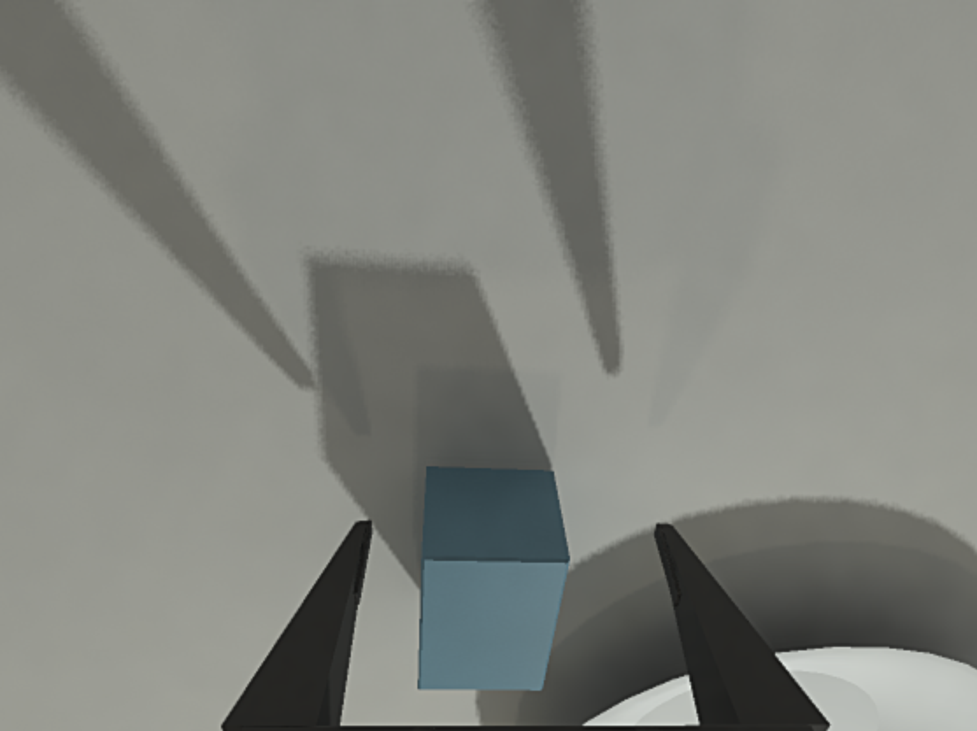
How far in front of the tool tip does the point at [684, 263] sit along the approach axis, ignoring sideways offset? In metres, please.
About 0.020 m, forward only.
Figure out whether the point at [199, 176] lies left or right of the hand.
Left, as far as I can tell.
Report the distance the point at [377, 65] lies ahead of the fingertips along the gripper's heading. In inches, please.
Around 0.7 in to go.
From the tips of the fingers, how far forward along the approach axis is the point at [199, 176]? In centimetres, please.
About 1.8 cm, forward only.
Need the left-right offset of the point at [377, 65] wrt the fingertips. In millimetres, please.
Estimate: 25 mm to the left.
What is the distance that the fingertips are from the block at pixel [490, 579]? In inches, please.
The fingertips are 0.6 in from the block at pixel [490, 579].
